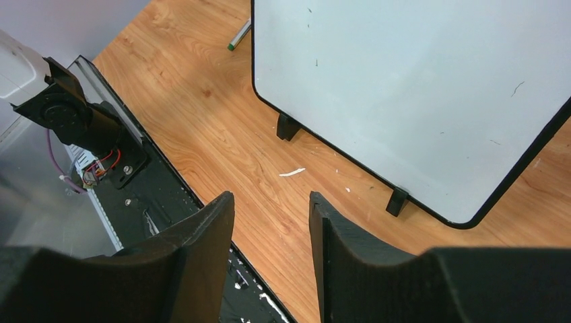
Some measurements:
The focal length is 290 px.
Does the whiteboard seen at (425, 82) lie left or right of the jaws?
Right
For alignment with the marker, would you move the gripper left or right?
Left
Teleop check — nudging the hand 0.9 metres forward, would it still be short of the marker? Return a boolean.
False
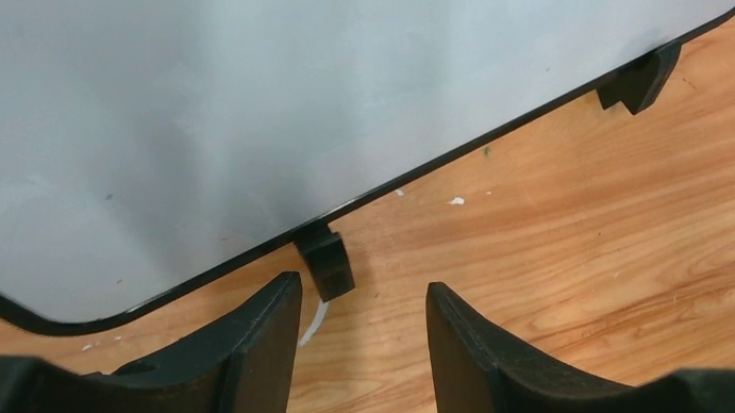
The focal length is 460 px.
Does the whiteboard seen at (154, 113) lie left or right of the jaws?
Left
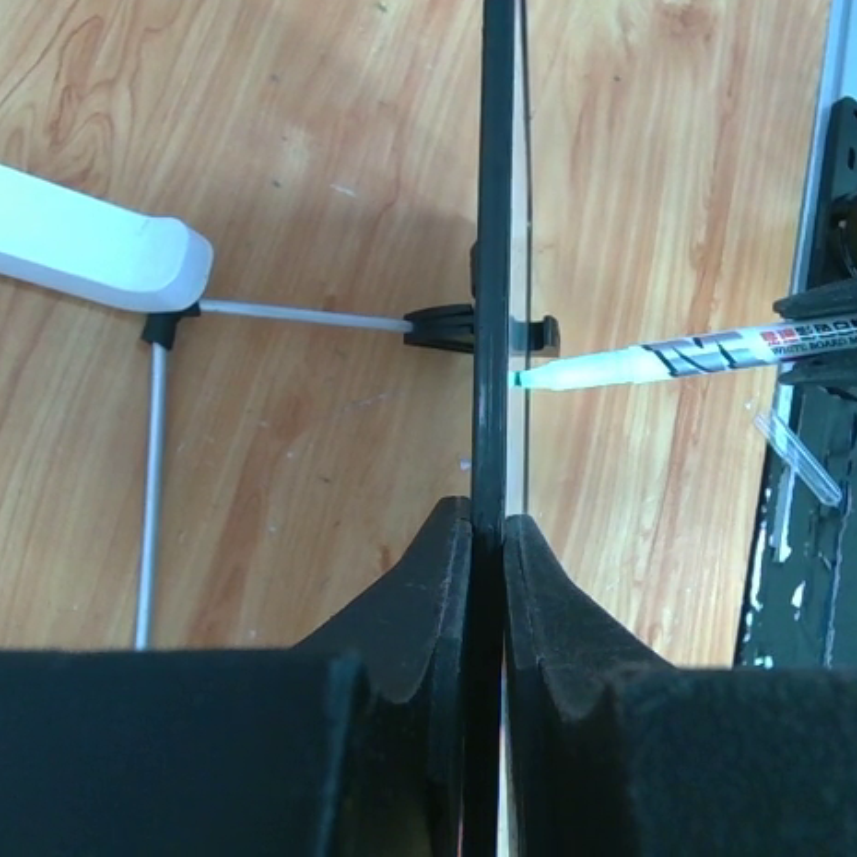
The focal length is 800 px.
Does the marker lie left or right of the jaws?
Right
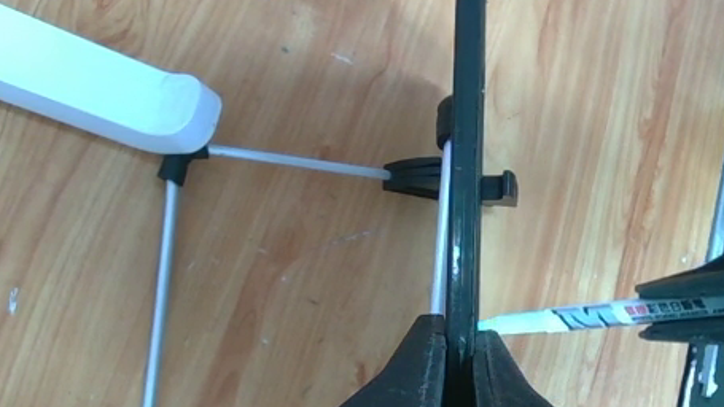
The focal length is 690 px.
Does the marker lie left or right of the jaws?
Right
